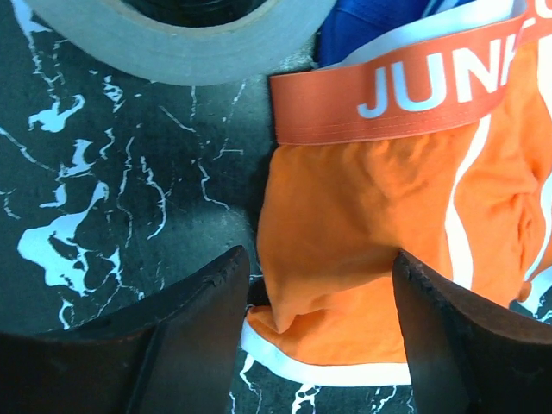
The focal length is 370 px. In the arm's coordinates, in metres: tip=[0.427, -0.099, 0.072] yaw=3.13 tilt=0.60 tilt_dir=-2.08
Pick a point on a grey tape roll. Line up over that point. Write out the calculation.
Grey tape roll: pixel (182, 43)
Going straight down, the gripper lands at: (313, 245)
Error right in the picture ≈ -0.043 m
Error up in the picture ≈ 0.077 m
Picture right, in the arm's axes = (cos(yaw), sin(yaw)) = (cos(3.13), sin(3.13)) = (-1.000, 0.012)
Picture up, in the arm's axes = (-sin(yaw), cos(yaw)) = (-0.012, -1.000)
Move = error right * picture right + error up * picture up = -0.043 * (-1.000, 0.012) + 0.077 * (-0.012, -1.000) = (0.042, -0.078) m
Goal = tip + move = (0.427, -0.099) + (0.042, -0.078) = (0.469, -0.177) m
Distance to move = sqrt(0.042^2 + (-0.078)^2) = 0.089 m
Lined up before moving (within 0.02 m)? 0.089 >= 0.02, so no
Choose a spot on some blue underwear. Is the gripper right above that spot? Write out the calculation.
Blue underwear: pixel (372, 21)
Going straight down, the gripper lands at: (313, 245)
Error right in the picture ≈ 0.033 m
Error up in the picture ≈ 0.088 m
Picture right, in the arm's axes = (cos(yaw), sin(yaw)) = (cos(3.13), sin(3.13)) = (-1.000, 0.012)
Picture up, in the arm's axes = (-sin(yaw), cos(yaw)) = (-0.012, -1.000)
Move = error right * picture right + error up * picture up = 0.033 * (-1.000, 0.012) + 0.088 * (-0.012, -1.000) = (-0.034, -0.088) m
Goal = tip + move = (0.427, -0.099) + (-0.034, -0.088) = (0.393, -0.187) m
Distance to move = sqrt((-0.034)^2 + (-0.088)^2) = 0.094 m
Lined up (within 0.02 m)? 0.094 >= 0.02, so no
